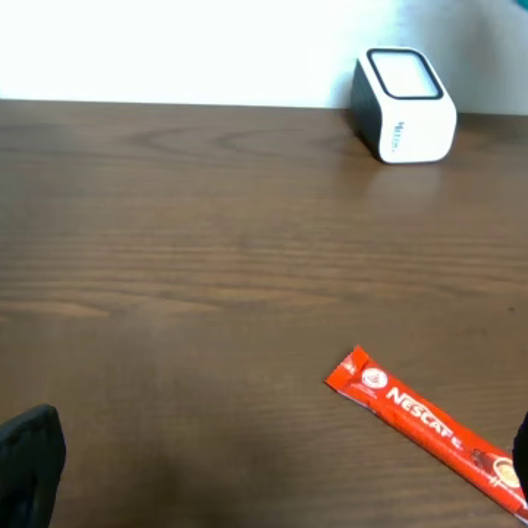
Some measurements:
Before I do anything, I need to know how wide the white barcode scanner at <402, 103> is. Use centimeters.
Around 11.7 centimeters, I'd say.
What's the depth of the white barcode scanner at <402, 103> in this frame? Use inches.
I'd say 19.0 inches.
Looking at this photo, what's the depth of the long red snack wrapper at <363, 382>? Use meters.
0.280 meters.
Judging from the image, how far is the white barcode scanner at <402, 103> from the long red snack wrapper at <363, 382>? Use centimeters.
It comes to 31.6 centimeters.
